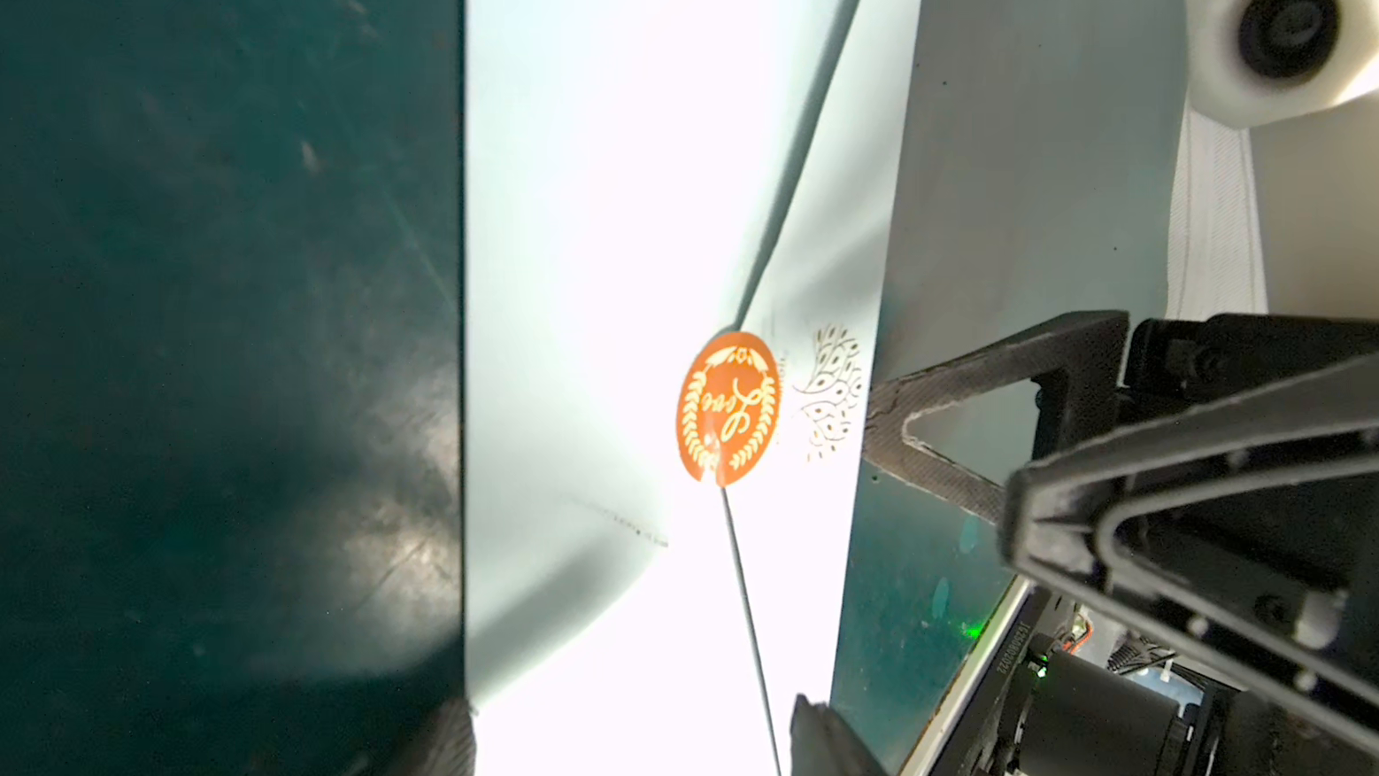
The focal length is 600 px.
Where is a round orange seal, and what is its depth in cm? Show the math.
Location: (731, 386)
Opposite edges: (719, 485), (736, 332)
Size in the image = sqrt((736 - 719)**2 + (485 - 332)**2) = 154 px
True size ~ 3.1 cm
Distance = focal length * true size / size in the image = 600 * 3.1 / 154 = 12.1 cm
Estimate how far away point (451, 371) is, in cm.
8.4
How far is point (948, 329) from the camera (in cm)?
19.1
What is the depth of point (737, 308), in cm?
12.2
